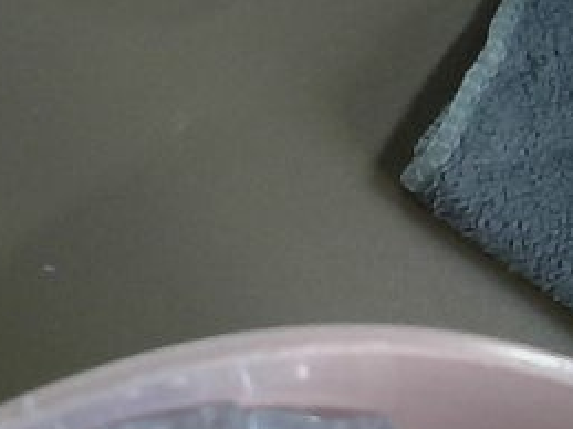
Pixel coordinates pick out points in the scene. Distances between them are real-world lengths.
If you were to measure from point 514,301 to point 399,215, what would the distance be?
34 mm

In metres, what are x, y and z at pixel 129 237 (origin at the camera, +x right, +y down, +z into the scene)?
(-0.034, 0.005, 0.222)

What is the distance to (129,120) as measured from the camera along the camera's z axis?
22.8 centimetres

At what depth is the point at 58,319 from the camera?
0.214m

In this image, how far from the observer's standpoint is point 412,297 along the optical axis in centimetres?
23.4

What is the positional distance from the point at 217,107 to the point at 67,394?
13.1 centimetres

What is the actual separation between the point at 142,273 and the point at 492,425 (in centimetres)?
10.1

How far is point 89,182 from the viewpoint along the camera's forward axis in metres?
0.223

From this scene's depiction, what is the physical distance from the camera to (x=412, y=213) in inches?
9.40

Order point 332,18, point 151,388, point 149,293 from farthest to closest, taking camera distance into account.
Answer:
point 332,18
point 149,293
point 151,388

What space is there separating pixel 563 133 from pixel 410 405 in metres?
0.124

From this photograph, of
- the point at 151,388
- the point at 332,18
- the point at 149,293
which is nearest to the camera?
the point at 151,388

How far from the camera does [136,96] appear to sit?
0.230 m

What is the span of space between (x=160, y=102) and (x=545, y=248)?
92 mm

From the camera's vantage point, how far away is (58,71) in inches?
8.94

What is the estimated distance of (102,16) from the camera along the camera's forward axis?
233mm

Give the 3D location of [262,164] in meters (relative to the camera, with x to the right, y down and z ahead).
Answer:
(-0.005, -0.011, 0.233)

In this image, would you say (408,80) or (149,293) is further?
(408,80)

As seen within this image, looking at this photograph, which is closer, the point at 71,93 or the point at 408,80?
the point at 71,93

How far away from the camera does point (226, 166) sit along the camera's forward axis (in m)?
0.231

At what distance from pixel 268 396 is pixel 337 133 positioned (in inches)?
4.56

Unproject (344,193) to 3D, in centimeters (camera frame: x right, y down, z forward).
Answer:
(1.3, -0.5, 23.6)
